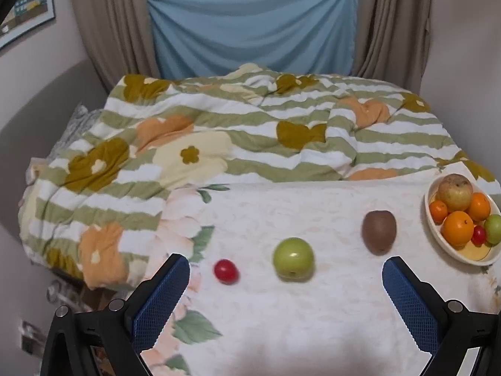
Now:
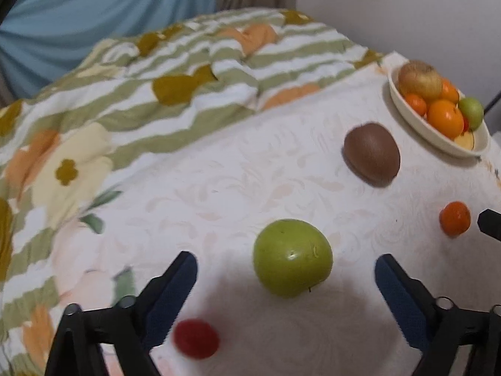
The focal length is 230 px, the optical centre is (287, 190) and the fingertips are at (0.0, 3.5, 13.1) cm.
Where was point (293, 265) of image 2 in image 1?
[290, 259]
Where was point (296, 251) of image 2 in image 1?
[295, 253]
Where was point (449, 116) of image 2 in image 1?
[459, 226]
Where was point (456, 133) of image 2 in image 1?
[461, 240]
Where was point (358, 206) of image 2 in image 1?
[351, 257]
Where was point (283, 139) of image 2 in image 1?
[333, 202]
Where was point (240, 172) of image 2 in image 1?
[297, 209]
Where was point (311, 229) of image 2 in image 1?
[308, 248]
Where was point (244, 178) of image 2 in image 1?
[297, 214]
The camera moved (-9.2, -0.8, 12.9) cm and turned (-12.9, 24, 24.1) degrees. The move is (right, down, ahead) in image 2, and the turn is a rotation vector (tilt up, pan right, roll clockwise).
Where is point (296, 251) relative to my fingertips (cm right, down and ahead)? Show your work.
Match in image 1: (295, 253)
Lens distortion: small
Corrected for the turn = (295, 253) rotated by (12.9, -24, -24.1) degrees = (214, 214)
Shift in x = 214 - 296 = -82 px
Pixels from centre = 214 - 287 = -73 px
Depth = (focal length × move right - pixels from centre × move ahead) / shift = (230 × (-9.2) - (-73) × 12.9) / (-82) = (-2116 - (-941.7)) / (-82) = -1174.3 / (-82) = 14.3 cm
Right of the camera = (x - centre x) × depth / focal length = (296 - 287) × 14.3 / 230 = 0.6 cm
Down from the camera = (y - centre y) × depth / focal length = (251 - 190) × 14.3 / 230 = 3.8 cm
From the fingertips = (right, down, depth) - fingertips = (0.6, 3.8, 14.3) - (0.0, 3.5, 13.1) = (0.6, 0.3, 1.2) cm
If I closed now, would that point be between the fingertips? maybe
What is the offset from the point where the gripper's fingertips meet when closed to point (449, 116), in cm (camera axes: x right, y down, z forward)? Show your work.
Match in image 1: (459, 226)
Lens distortion: large, but it has little effect on this depth
Corrected for the turn = (459, 226) rotated by (12.9, -24, -24.1) degrees = (333, 130)
Shift in x = 333 - 449 = -116 px
Pixels from centre = 333 - 287 = 46 px
Depth = (focal length × move right - pixels from centre × move ahead) / shift = (230 × (-9.2) - 46 × 12.9) / (-116) = (-2116 - 593.4) / (-116) = -2709.4 / (-116) = 23.4 cm
Right of the camera ≈ 21.3 cm
Down from the camera ≈ -9.7 cm
From the fingertips = (right, down, depth) - fingertips = (21.3, -9.7, 23.4) - (0.0, 3.5, 13.1) = (21.3, -13.2, 10.3) cm
If I closed now, would that point be between the fingertips? no
